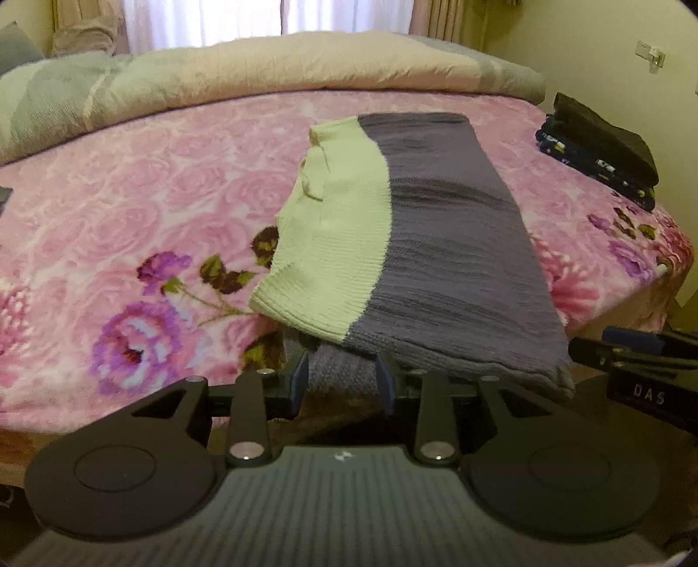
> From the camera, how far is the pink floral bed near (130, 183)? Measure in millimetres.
415 millimetres
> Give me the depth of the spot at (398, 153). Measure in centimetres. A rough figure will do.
40 centimetres
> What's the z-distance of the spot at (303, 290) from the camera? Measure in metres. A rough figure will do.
0.25 metres
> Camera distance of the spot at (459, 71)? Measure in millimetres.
786 millimetres
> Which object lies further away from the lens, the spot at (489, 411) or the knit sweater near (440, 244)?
the knit sweater near (440, 244)
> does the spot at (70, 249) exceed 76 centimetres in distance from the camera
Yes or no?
no
